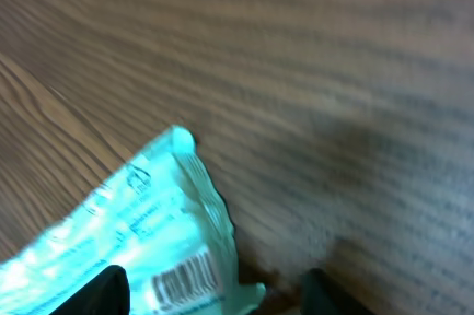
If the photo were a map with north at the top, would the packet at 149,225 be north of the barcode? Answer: yes
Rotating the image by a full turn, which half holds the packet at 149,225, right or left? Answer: left
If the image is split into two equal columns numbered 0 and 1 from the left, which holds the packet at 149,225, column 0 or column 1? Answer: column 0
